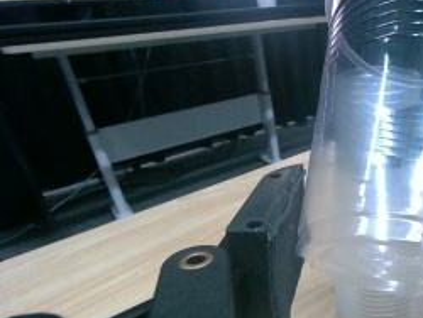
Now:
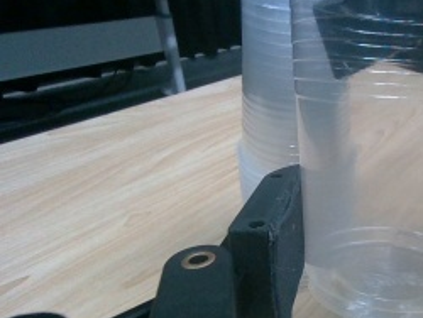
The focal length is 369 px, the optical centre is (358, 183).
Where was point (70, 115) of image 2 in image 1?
[186, 180]
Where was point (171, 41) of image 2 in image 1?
[269, 113]
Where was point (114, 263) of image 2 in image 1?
hidden
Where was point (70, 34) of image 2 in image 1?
[192, 114]
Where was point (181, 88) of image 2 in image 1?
[276, 153]
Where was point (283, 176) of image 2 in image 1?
on the gripper
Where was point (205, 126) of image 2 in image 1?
hidden
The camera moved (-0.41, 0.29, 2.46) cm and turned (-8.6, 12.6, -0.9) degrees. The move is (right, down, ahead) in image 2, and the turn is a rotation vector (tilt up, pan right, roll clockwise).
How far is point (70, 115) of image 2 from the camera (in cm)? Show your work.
Match in image 1: (186, 180)
Lens distortion: too large to triangulate
Estimated depth ≈ 160.5 cm
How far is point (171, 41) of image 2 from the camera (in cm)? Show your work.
Match in image 1: (269, 113)
Lens distortion: small
With the camera's turn undone = (269, 113) rotated by (8.6, -12.6, 0.9) degrees = (172, 42)
Parallax in x = 172 - 171 = 1 px, too small to triangulate
Estimated depth ≈ 160.9 cm
